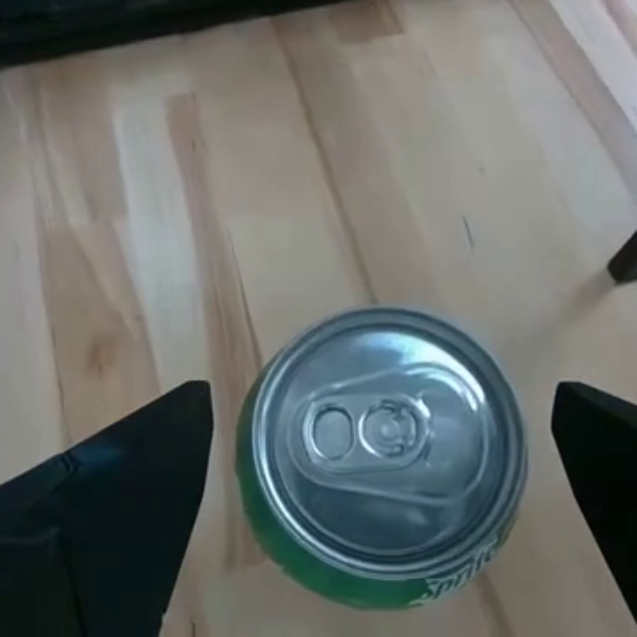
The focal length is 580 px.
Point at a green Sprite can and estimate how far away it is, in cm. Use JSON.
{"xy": [384, 448], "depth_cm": 11.4}
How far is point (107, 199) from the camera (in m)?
0.28
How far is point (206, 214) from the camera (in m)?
0.28
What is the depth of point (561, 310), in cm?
26.0
